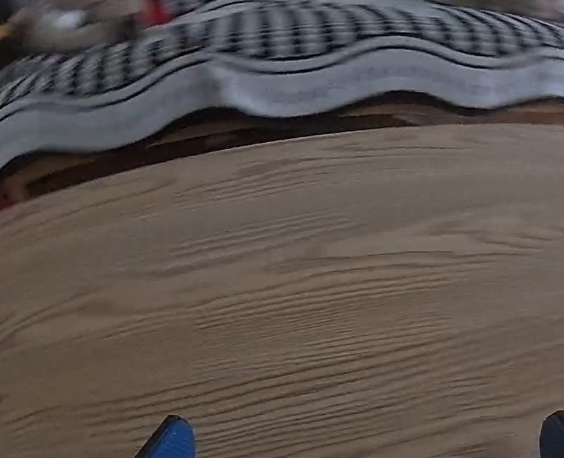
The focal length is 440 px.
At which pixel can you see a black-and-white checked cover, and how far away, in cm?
(305, 36), 87.2 cm

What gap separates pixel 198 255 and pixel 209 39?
0.696 metres

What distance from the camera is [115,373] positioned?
257mm

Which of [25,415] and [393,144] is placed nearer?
[25,415]

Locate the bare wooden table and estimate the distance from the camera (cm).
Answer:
(362, 276), 29.8 cm

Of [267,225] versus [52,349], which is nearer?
[52,349]

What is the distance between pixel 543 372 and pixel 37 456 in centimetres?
31.7

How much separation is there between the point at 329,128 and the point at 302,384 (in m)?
0.781

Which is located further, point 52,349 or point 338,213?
point 338,213

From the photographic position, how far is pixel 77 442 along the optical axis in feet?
0.716

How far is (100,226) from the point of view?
393 millimetres

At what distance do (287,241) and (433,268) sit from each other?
0.114 m

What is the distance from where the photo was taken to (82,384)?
25.2 centimetres

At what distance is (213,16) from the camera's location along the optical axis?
3.744ft

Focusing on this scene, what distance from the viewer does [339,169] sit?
0.417m

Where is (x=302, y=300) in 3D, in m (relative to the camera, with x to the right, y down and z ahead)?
(0.014, 0.047, 0.288)

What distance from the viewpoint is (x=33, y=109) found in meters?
0.858

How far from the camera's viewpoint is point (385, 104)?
92.5cm

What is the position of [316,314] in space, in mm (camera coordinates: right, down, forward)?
(22, 55, 275)
